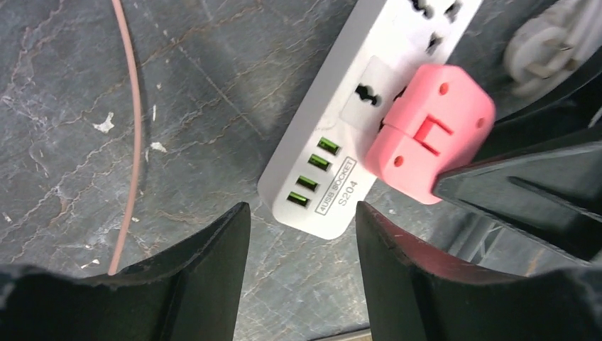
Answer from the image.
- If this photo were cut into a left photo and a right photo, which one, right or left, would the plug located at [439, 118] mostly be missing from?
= left
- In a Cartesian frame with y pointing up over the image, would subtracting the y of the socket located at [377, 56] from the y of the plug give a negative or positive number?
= negative
